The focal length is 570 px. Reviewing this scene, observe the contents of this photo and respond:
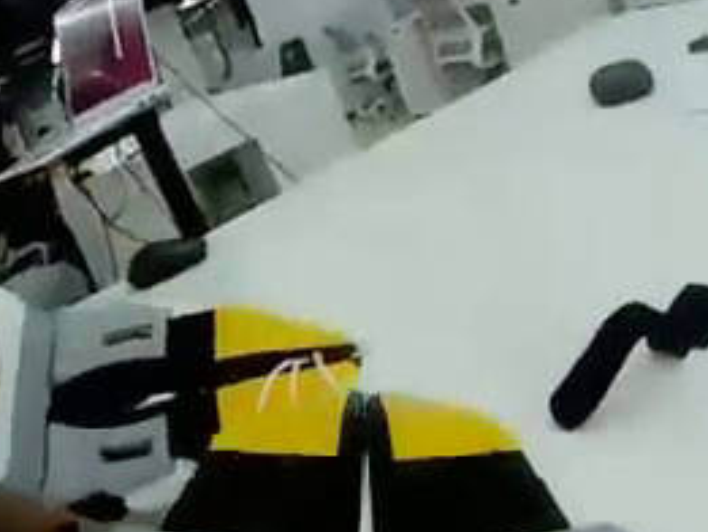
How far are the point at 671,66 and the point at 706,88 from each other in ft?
0.44

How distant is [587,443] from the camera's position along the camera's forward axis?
0.724 feet

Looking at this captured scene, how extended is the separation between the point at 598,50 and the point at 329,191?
51.9cm

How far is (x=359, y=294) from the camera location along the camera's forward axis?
0.42 metres

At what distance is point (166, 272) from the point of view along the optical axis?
61.6 cm

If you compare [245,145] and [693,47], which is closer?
[693,47]

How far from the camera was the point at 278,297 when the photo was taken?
1.545 ft

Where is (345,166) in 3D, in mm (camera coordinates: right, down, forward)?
(-11, -131, 753)

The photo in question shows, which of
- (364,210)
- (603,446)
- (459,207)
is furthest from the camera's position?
(364,210)

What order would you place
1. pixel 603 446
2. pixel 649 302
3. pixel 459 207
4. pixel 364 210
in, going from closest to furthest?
pixel 603 446
pixel 649 302
pixel 459 207
pixel 364 210

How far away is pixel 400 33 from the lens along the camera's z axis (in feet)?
11.67

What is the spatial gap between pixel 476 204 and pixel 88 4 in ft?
2.77

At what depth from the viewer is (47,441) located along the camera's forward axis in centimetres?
18.4

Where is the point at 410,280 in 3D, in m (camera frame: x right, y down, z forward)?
(0.041, 0.011, 0.414)

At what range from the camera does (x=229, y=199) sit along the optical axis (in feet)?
7.76

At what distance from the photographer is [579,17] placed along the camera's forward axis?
243.6 cm

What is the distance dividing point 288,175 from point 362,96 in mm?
2395

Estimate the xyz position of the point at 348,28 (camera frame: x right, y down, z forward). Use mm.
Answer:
(-47, -1861, 4237)

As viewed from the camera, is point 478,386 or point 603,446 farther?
point 478,386

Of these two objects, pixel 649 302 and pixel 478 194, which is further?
pixel 478 194

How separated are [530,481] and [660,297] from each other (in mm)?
234

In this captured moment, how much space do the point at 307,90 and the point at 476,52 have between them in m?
1.43

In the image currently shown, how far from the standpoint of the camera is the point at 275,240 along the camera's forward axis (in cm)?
60.3
